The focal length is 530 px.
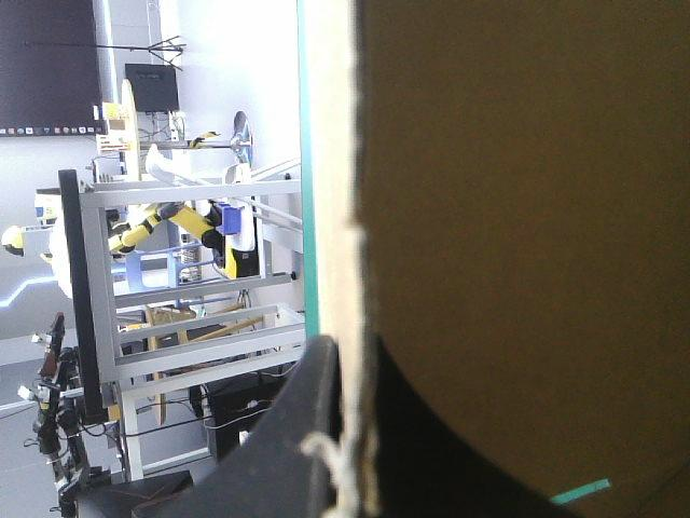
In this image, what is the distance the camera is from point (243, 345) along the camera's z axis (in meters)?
2.121

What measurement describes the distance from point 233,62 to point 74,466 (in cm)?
304.5

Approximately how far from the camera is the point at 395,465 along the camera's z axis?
0.069 meters

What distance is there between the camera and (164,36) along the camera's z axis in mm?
5269

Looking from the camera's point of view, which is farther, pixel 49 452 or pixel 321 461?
pixel 49 452

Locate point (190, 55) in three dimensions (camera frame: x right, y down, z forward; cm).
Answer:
(-141.6, -166.6, 505.0)

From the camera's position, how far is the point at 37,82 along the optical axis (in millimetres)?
4744

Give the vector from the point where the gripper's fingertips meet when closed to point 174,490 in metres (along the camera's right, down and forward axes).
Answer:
(-0.540, 0.803, 1.620)

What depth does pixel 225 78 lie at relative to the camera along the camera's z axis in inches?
166.93

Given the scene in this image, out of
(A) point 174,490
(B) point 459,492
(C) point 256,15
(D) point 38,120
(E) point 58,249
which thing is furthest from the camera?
(D) point 38,120

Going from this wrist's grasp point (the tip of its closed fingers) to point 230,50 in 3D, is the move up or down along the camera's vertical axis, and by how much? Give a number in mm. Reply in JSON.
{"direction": "up", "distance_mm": 1435}

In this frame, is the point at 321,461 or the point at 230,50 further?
the point at 230,50

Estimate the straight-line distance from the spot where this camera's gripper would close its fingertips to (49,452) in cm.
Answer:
206.0

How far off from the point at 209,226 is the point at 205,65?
1.657m

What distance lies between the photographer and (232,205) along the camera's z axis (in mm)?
3288

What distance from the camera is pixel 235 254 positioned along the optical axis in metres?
3.261

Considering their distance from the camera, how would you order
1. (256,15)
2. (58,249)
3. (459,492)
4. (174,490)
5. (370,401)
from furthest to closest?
(256,15) → (58,249) → (174,490) → (370,401) → (459,492)

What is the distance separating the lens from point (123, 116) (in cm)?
474.4

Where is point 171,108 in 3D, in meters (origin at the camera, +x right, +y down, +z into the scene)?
(-1.666, -1.225, 5.290)

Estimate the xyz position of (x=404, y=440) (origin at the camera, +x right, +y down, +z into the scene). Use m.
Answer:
(0.009, 0.029, 0.075)

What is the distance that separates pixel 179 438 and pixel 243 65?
2.639 m

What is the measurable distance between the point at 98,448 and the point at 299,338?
88.5cm

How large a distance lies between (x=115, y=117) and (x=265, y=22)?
1972mm

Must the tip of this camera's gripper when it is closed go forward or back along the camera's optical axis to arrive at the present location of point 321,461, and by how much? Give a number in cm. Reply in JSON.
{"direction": "back", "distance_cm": 4.9}

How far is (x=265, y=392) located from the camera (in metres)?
2.189

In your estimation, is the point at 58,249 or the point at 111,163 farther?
the point at 111,163

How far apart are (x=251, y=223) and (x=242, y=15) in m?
1.681
